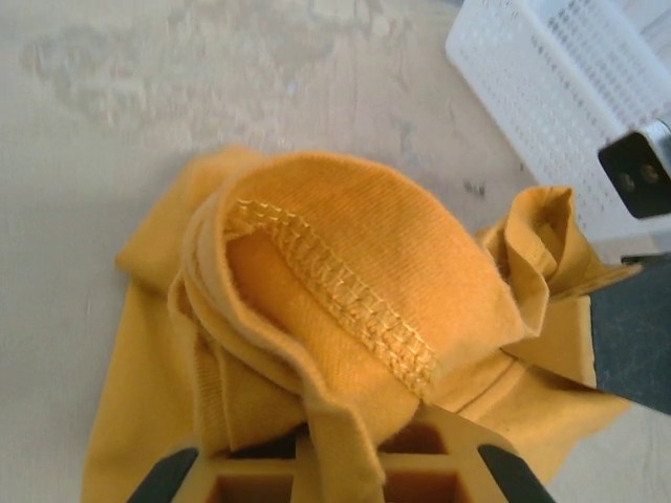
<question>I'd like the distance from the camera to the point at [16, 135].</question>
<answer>~21.7 cm</answer>
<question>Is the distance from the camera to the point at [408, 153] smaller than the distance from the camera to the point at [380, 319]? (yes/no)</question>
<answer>no</answer>
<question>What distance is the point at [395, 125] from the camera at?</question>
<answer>~37.6 cm</answer>
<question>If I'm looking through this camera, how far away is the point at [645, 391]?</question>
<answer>~15.4 cm</answer>
